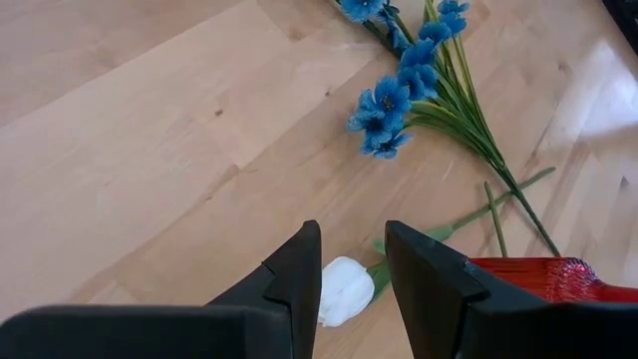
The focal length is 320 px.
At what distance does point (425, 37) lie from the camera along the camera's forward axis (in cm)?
28.9

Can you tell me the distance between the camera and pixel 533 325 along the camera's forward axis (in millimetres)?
42

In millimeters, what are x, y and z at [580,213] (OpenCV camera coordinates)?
(309, 37, 380)

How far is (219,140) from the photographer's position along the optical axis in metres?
0.217

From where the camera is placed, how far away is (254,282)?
0.064m

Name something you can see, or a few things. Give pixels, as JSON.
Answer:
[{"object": "blue flowers", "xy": [399, 80]}]

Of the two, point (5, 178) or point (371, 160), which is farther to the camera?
point (371, 160)

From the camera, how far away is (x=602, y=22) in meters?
0.508

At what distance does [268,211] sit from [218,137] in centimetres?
6.1

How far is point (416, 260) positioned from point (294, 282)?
1.24 inches

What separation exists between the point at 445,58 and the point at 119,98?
27.0cm

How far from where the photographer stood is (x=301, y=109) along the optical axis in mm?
248

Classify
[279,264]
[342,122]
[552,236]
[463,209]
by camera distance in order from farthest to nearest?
1. [552,236]
2. [463,209]
3. [342,122]
4. [279,264]

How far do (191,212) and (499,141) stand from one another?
12.28 inches

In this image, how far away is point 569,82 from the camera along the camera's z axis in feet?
1.407

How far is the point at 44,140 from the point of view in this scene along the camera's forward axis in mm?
176

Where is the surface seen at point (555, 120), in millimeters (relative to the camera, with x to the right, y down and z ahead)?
(291, -78, 397)
